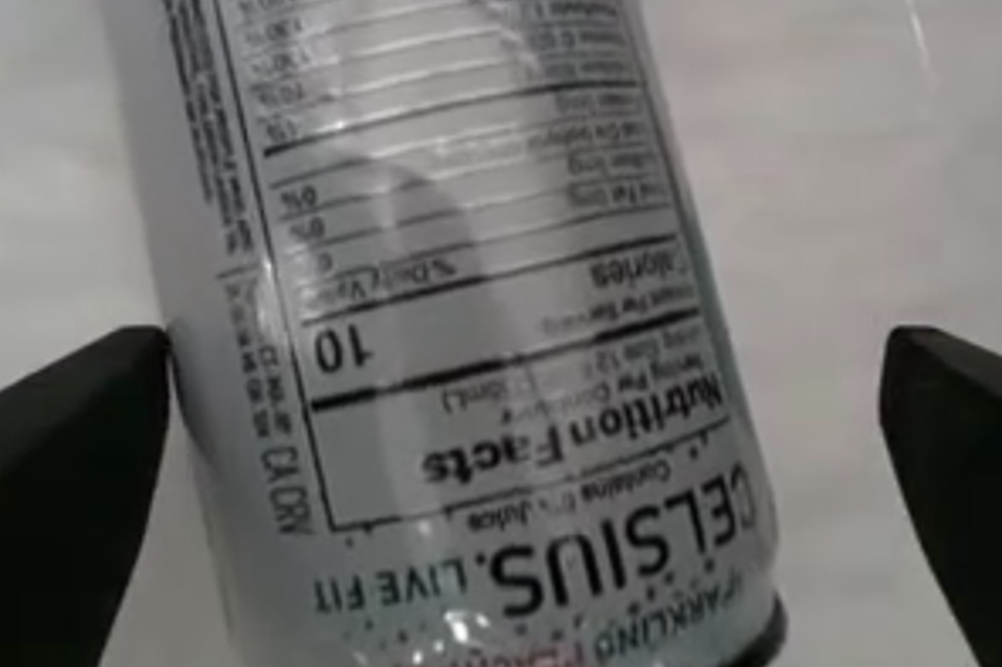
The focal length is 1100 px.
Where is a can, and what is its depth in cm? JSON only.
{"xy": [387, 69], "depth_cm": 9.1}
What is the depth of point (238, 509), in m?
0.093
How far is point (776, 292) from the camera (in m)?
0.154
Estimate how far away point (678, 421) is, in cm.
9.1
